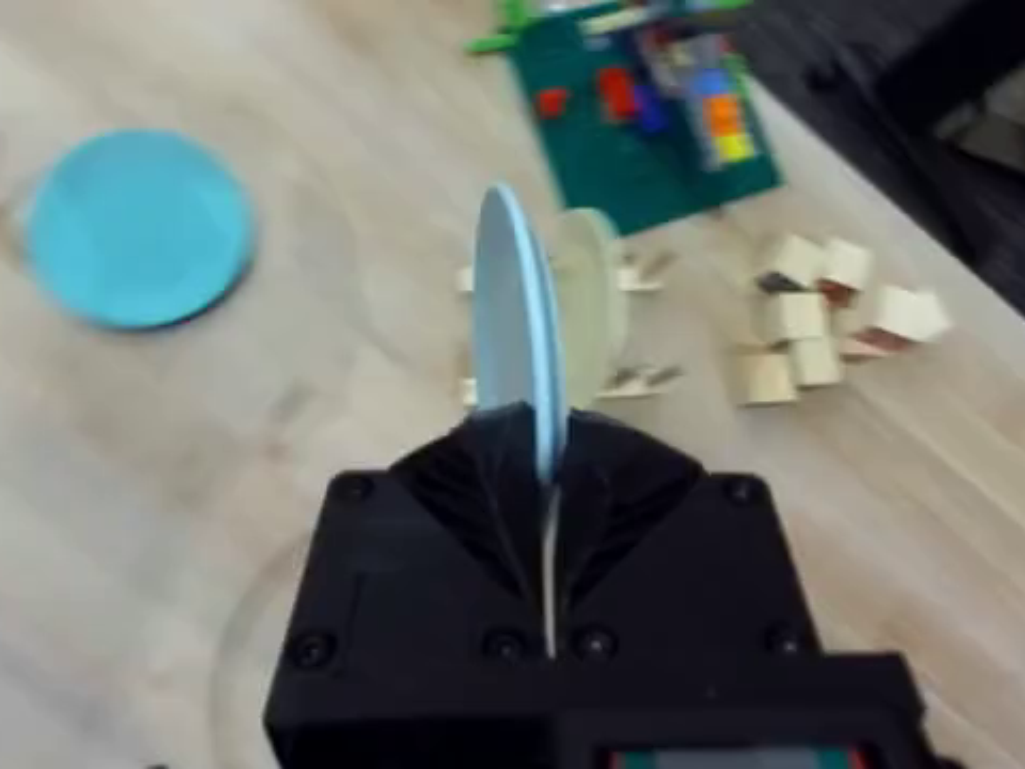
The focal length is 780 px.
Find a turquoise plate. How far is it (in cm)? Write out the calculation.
Location: (137, 225)
Edges: (64, 156), (215, 307)
Apparent span = sqrt((215 - 64)^2 + (307 - 156)^2) = 214 px
Actual span ≈ 11.8 cm
Distance = focal length * actual span / apparent span = 780 * 11.8 / 214 = 43.0 cm
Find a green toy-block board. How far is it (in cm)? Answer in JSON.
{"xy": [643, 184], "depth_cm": 52.3}
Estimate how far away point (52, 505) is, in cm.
41.3
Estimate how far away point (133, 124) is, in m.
0.454
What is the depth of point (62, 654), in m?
0.403
